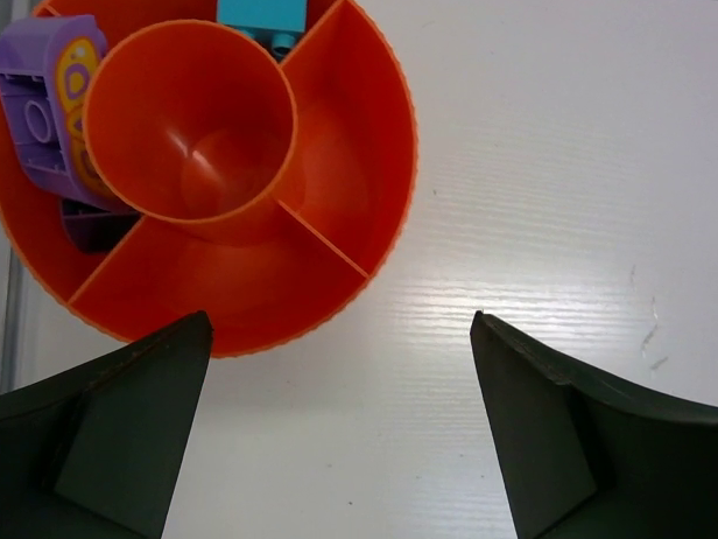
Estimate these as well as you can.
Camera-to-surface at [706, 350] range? 27.8 cm
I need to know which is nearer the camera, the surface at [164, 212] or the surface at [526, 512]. The surface at [526, 512]
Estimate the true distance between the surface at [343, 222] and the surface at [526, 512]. 15.5 cm
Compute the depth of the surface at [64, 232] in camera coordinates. 17.7 cm
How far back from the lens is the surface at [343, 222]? 22.9 cm
